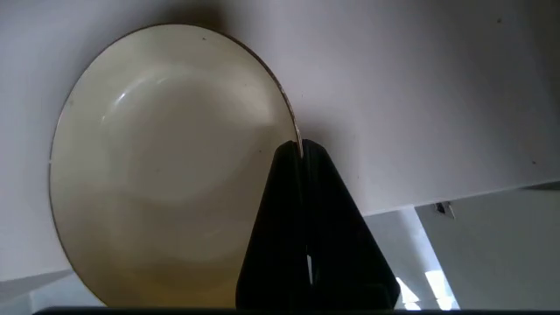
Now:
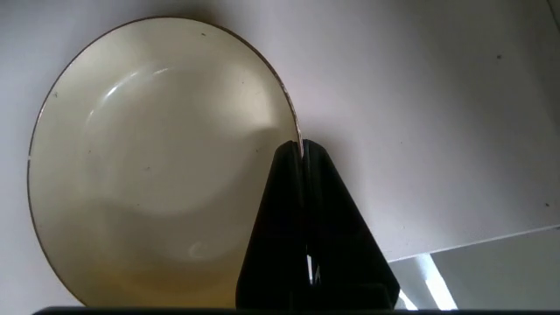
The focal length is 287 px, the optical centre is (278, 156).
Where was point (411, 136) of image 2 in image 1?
[411, 92]
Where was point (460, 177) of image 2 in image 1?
[454, 132]
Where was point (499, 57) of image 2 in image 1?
[500, 20]
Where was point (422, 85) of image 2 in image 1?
[424, 43]
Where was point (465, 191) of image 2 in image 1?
[459, 146]
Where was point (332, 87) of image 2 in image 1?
[339, 43]
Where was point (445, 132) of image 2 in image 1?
[443, 89]
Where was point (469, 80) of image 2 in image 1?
[469, 41]
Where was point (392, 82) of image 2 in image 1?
[395, 40]
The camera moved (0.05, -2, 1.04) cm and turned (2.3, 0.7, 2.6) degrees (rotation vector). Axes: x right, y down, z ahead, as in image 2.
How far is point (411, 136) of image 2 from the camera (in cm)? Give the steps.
Same point in image 1: (411, 92)
Lens distortion: small
Without the rotation = (411, 92) rotated by (-2.3, -0.7, -2.6) degrees = (403, 99)
Disparity in y = 99 - 136 = -37 px
Pixels from centre = 99 - 156 = -57 px
Depth = (focal length * move down - pixels from centre * move ahead) / disparity = (287 * (-2) - (-57) * 1.04) / (-37) = (-574 - (-59.28)) / (-37) = -514.72 / (-37) = 13.9 cm
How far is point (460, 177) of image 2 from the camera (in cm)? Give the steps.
Same point in image 1: (454, 132)
Lens distortion: small
Without the rotation = (454, 132) rotated by (-2.3, -0.7, -2.6) degrees = (448, 136)
Disparity in y = 136 - 177 = -41 px
Pixels from centre = 136 - 156 = -20 px
Depth = (focal length * move down - pixels from centre * move ahead) / disparity = (287 * (-2) - (-20) * 1.04) / (-41) = (-574 - (-20.8)) / (-41) = -553.2 / (-41) = 13.5 cm
